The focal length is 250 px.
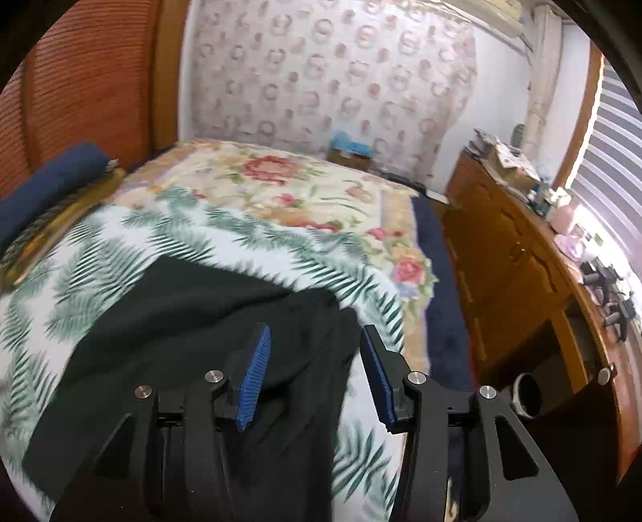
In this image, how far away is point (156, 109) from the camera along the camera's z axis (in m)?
0.959

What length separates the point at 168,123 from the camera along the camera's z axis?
1600mm

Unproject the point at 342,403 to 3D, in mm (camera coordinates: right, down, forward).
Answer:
(24, 115, 185)

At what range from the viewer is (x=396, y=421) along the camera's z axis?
63mm

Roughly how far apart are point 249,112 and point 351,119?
831 mm

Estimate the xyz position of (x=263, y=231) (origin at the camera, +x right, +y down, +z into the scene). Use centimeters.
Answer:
(-14.5, -9.9, 69.4)

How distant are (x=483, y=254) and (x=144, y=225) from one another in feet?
5.075

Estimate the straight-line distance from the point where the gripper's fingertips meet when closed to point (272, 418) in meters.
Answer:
0.084

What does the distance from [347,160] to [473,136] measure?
110.5 centimetres

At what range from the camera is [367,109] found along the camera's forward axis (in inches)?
62.30

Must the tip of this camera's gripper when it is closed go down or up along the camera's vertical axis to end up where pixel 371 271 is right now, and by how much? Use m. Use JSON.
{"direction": "up", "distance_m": 0.031}

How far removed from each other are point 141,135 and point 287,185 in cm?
89.0

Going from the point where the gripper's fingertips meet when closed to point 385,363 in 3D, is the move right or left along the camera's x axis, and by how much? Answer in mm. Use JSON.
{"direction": "right", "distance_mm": 26}

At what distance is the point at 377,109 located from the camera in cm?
156.3

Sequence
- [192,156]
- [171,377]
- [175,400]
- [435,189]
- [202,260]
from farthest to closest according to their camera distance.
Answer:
[435,189], [192,156], [202,260], [171,377], [175,400]

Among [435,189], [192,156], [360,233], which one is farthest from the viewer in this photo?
[435,189]

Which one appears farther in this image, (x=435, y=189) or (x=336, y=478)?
(x=435, y=189)

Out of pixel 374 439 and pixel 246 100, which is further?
pixel 246 100

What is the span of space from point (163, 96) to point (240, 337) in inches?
85.86

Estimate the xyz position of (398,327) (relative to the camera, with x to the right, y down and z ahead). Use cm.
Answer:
(9.3, 6.7, 25.7)

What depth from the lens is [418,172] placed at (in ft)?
5.907

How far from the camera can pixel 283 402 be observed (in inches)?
6.48

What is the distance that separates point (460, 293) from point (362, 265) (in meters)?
1.391

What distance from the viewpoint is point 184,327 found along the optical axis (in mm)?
204

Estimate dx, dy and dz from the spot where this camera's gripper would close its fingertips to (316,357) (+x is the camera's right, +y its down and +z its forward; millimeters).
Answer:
(1, 35, 57)

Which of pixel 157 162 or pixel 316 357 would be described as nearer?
pixel 316 357

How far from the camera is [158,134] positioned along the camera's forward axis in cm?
109.2
